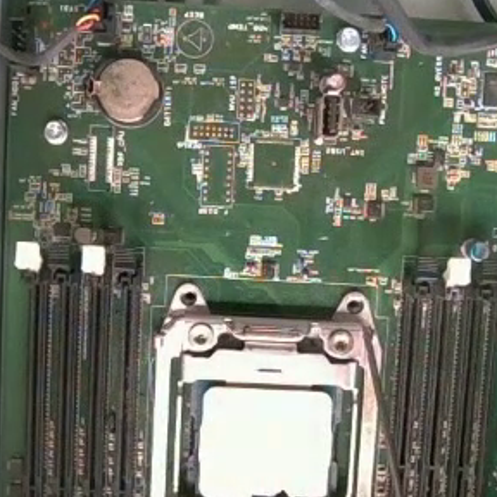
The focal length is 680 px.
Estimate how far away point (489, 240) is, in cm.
23.6
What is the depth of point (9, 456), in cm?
23.8
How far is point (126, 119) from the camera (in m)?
0.224
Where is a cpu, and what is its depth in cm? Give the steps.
Location: (263, 439)
Endpoints: (197, 444), (331, 448)
Span in the image = √((331 − 197)² + (448 − 444)²) = 134 px
True span ≈ 4.6 cm
Distance from the camera = focal length × true span / span in the image = 680 × 4.6 / 134 = 23.3 cm
